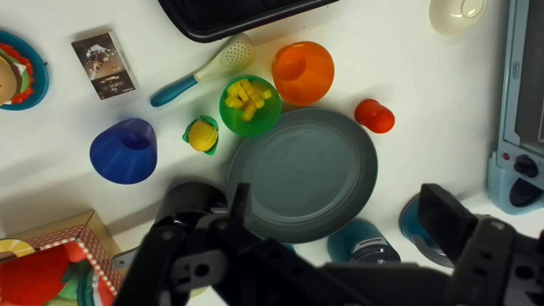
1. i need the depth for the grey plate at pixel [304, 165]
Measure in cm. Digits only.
52.6
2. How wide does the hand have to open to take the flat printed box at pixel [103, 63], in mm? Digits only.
53
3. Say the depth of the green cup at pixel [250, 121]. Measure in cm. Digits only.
42.9
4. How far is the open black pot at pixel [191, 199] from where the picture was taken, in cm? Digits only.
44.2
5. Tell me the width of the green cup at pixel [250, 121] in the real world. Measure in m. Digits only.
0.079
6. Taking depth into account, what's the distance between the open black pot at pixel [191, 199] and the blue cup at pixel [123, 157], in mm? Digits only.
113
